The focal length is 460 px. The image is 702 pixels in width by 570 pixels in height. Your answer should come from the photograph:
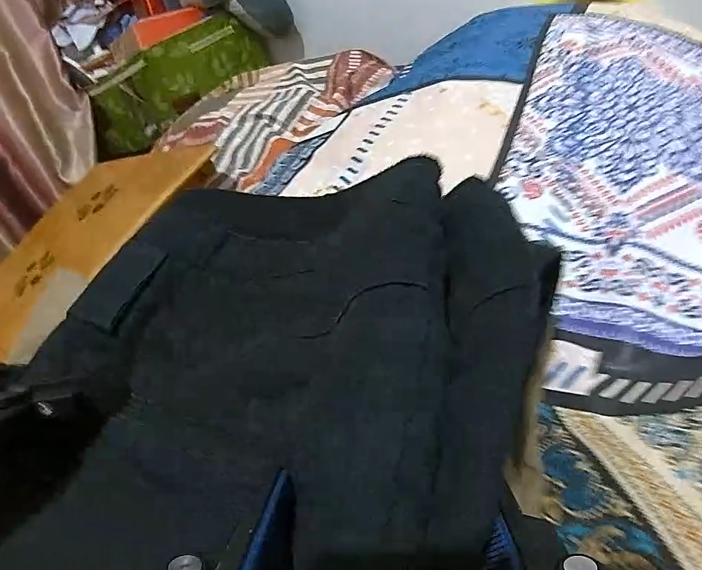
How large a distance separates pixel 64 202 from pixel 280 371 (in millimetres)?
665

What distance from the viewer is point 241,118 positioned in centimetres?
68.9

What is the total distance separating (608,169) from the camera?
243mm

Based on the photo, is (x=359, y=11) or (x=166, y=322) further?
(x=359, y=11)

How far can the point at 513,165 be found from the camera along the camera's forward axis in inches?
10.67

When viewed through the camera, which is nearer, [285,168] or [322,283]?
[322,283]

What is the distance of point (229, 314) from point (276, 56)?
1550 millimetres

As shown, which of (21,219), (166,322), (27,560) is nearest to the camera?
(27,560)

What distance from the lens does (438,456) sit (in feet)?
0.366

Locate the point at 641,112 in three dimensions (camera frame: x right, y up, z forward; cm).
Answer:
(19.5, 13.1, 25.6)

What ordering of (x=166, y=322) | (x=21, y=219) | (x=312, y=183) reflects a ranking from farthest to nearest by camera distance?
(x=21, y=219)
(x=312, y=183)
(x=166, y=322)

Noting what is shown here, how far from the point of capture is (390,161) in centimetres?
31.0

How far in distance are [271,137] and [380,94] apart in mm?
303

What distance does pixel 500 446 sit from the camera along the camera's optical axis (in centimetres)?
10.6

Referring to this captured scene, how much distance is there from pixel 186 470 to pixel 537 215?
0.220 meters

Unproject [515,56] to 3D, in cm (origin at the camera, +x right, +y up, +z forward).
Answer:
(13.2, 19.9, 33.5)

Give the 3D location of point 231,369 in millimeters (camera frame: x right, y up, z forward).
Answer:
(-52, -35, 191)

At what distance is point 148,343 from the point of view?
219mm

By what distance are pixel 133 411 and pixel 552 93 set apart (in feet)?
1.097

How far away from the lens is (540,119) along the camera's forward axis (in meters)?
0.285

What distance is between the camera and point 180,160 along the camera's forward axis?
0.567 metres

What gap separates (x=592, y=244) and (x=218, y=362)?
0.197 metres

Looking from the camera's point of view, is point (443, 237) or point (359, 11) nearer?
point (443, 237)
